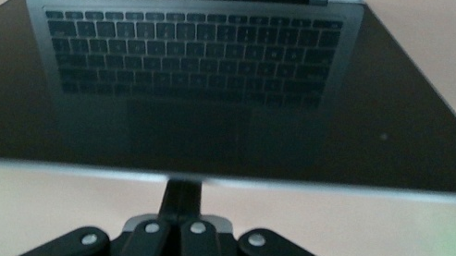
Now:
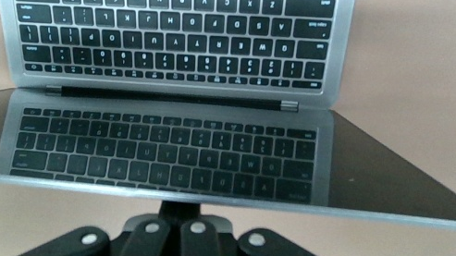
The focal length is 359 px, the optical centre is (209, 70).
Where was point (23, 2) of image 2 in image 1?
out of view
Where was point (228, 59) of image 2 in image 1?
out of view
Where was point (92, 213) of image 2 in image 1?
hidden
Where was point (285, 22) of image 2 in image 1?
out of view
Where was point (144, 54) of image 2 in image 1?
out of view
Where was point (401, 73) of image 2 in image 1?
out of view
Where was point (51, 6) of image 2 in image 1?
out of view
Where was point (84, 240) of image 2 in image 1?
on the gripper
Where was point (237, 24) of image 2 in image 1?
out of view
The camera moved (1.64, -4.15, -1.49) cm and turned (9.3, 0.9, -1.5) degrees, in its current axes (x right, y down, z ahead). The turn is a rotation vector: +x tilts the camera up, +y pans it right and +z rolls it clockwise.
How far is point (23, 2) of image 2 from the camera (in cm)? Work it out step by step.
In image 1: out of view, so can't triangulate
Depth by eye ≈ 30.7 cm
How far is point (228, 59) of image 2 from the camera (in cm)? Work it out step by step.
In image 1: out of view, so can't triangulate
Depth by eye ≈ 31.5 cm
